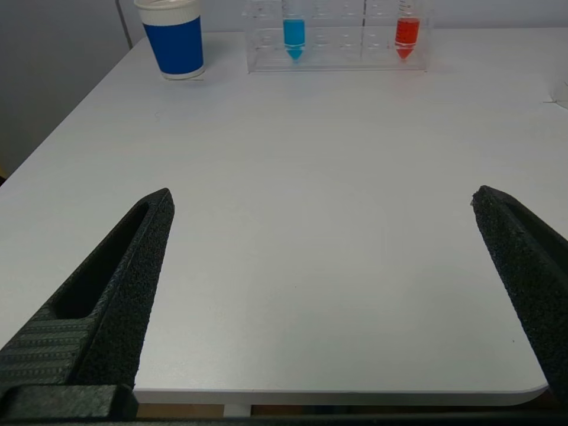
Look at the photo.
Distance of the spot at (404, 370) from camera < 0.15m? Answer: no
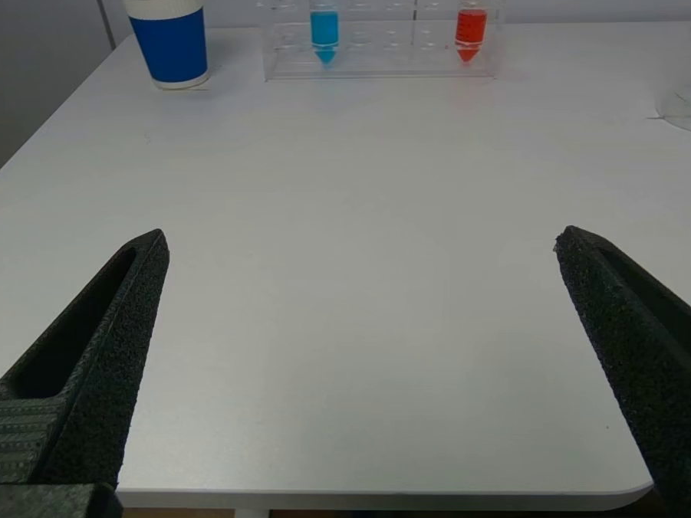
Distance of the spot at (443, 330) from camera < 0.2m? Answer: no
